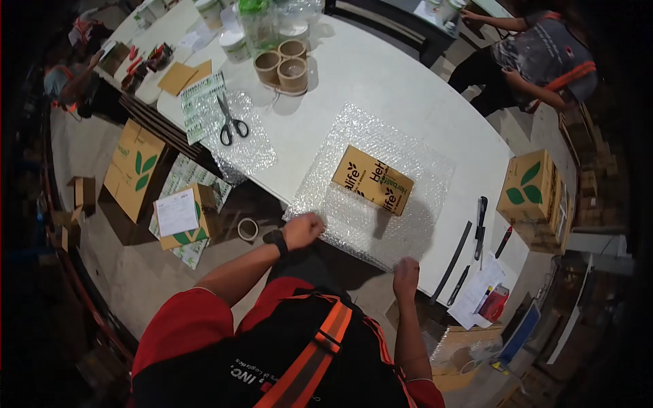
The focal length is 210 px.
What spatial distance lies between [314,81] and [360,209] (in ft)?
1.470

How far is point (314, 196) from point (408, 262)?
32.4cm

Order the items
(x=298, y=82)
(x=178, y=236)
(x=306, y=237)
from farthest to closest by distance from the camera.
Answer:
(x=178, y=236) > (x=298, y=82) > (x=306, y=237)

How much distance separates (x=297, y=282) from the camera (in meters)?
0.497

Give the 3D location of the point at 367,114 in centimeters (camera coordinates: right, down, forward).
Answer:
(14.6, -29.8, 61.6)

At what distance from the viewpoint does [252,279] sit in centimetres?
39.6

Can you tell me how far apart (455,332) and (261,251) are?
2.801 ft

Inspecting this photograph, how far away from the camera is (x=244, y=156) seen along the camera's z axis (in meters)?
0.591

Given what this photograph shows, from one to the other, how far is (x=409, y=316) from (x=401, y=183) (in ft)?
1.127

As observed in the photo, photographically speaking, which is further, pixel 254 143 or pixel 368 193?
pixel 254 143

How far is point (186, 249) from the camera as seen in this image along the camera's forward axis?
0.801 meters

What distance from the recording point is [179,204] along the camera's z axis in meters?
0.664

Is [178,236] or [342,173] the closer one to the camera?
[342,173]

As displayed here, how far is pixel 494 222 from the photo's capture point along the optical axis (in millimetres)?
643

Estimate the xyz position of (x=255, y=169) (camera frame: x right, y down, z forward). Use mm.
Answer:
(-198, -111, 591)

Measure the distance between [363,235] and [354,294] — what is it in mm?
861

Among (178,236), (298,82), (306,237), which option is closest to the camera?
(306,237)

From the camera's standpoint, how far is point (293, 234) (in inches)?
18.82

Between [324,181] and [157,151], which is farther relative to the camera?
[157,151]

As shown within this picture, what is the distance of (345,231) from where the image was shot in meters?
0.595

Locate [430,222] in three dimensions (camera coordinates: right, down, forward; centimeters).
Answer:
(35.0, 5.2, 61.0)

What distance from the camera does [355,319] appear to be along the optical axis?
34.8cm

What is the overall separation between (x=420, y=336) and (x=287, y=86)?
0.800 metres
